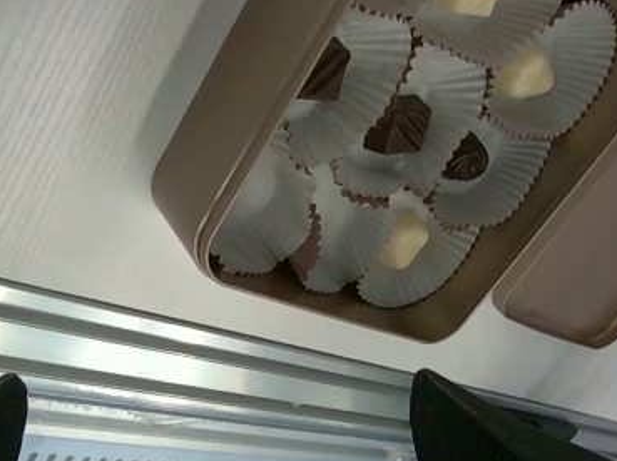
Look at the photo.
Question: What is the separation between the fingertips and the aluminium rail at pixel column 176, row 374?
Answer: 23.4 cm, roughly.

